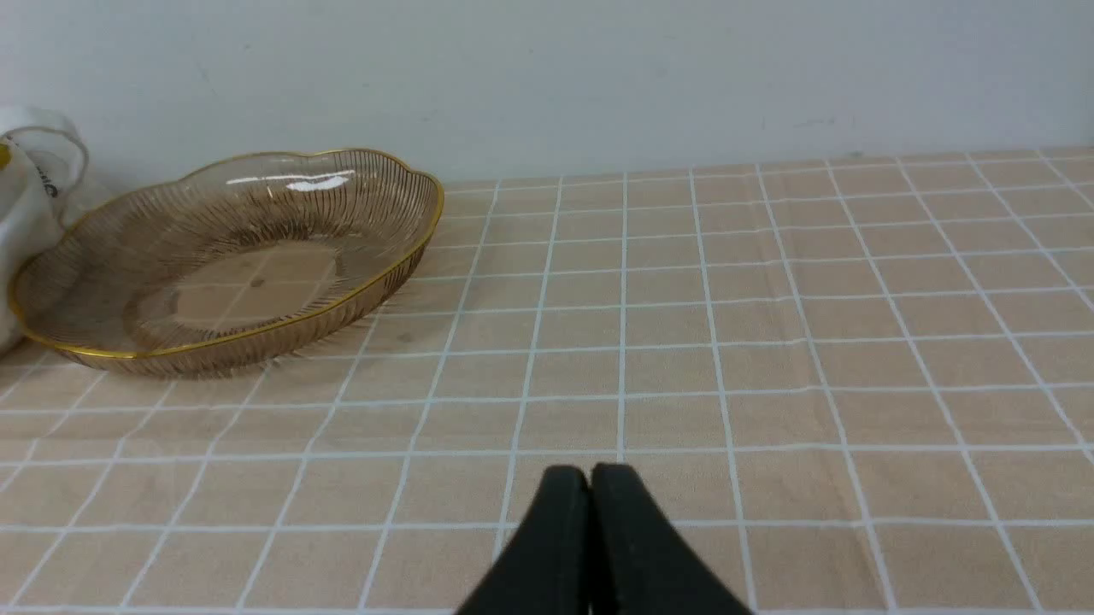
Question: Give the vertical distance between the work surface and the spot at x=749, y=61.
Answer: 3.0 in

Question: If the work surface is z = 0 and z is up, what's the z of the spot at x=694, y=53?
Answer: 3.3 in

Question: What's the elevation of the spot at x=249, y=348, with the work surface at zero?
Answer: 0.6 in

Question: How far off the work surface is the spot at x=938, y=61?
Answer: 2.7 in

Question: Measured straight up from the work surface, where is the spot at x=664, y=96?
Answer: 2.2 in

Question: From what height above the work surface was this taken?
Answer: 9.9 in

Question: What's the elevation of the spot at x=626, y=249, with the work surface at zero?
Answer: 0.0 in

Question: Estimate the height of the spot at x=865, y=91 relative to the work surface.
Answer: 1.9 in

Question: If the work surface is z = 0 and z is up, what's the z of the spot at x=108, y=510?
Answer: 0.0 in

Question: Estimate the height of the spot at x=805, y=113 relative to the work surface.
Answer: 1.4 in

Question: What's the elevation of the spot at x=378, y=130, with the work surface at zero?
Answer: 1.6 in

